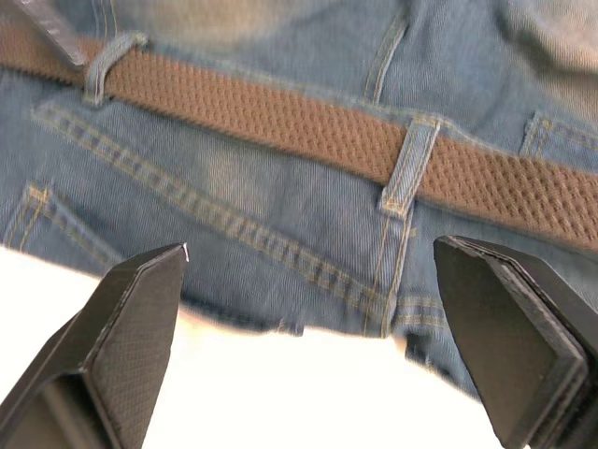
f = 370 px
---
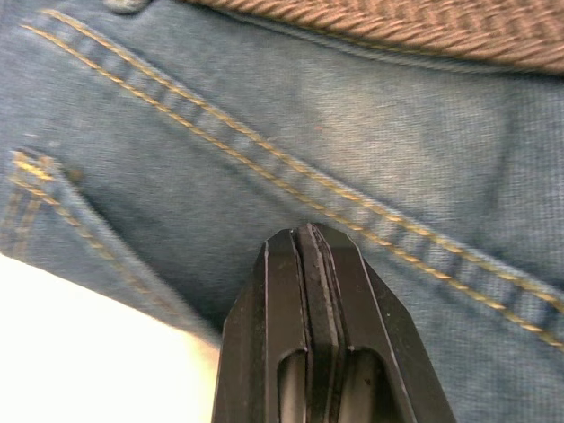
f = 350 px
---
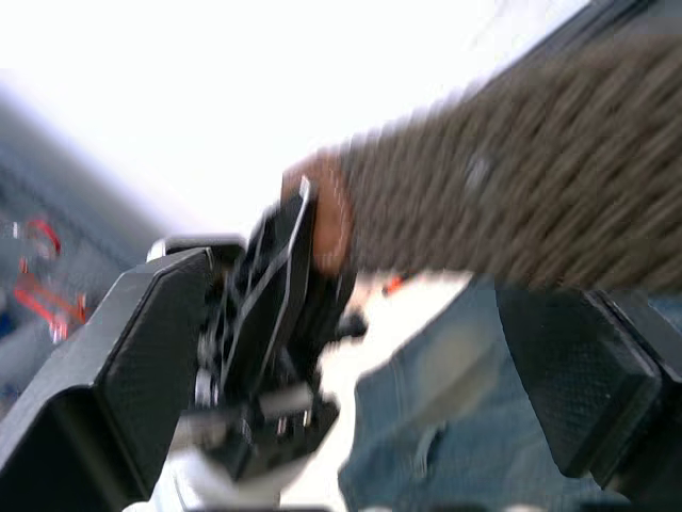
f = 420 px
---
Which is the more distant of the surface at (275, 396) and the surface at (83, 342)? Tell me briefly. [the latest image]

The surface at (275, 396), by depth.

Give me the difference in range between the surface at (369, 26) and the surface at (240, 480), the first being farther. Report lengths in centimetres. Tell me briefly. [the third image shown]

About 42cm further away.

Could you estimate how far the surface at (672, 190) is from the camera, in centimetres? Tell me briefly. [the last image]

About 6cm.

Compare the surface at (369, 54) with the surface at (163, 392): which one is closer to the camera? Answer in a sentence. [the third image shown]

The surface at (163, 392) is in front.

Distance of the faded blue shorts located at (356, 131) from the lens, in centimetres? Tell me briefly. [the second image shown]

Roughly 10cm from the viewpoint.

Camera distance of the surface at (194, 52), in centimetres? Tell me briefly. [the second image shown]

Roughly 12cm from the viewpoint.

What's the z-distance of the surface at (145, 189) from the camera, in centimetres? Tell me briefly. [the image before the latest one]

About 11cm from the camera.

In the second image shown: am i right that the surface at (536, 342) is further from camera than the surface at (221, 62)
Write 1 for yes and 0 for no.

0

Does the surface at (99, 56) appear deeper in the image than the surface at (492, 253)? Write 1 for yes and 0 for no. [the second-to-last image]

1

